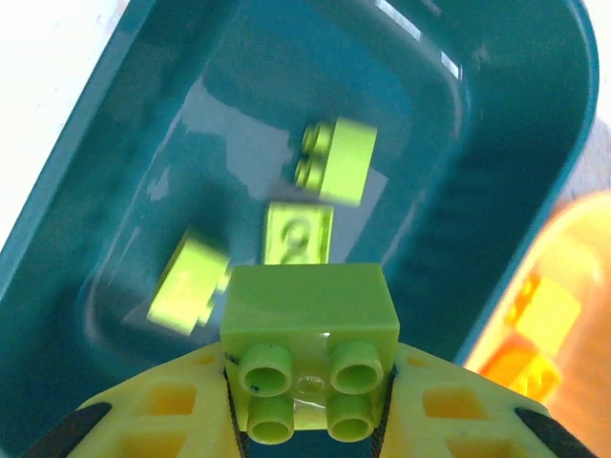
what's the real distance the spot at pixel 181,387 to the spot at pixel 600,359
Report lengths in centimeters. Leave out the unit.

29.2

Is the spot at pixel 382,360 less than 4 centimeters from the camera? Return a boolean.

false

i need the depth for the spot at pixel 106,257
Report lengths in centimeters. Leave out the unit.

16.5

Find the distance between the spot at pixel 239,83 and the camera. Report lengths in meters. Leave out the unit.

0.169

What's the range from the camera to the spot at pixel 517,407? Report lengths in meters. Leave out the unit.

0.061

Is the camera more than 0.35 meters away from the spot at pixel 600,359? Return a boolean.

false

